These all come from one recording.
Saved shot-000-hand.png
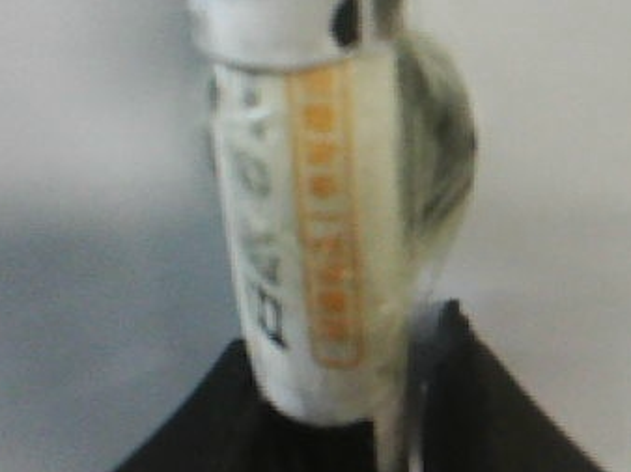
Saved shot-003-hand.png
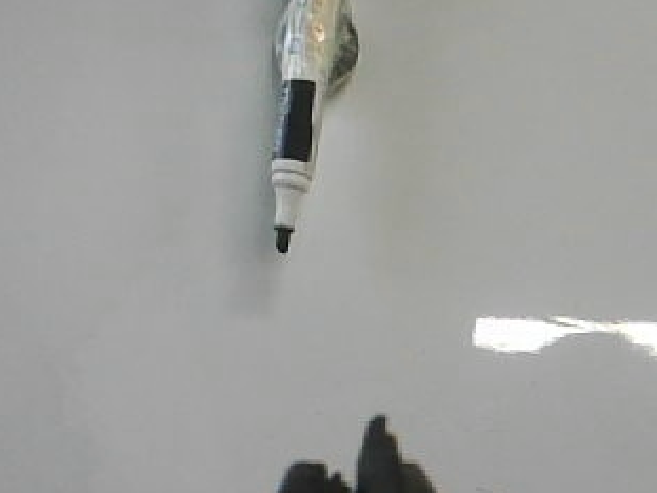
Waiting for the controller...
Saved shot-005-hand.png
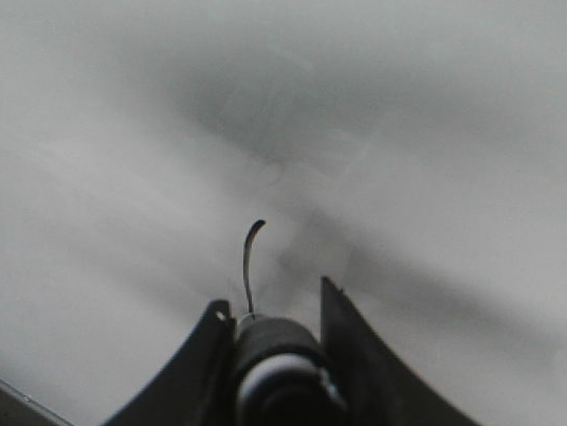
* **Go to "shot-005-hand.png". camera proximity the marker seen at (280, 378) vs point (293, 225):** marker seen at (280, 378)
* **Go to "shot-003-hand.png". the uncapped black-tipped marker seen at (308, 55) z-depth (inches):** 14.2
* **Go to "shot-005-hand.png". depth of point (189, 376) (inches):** 3.2
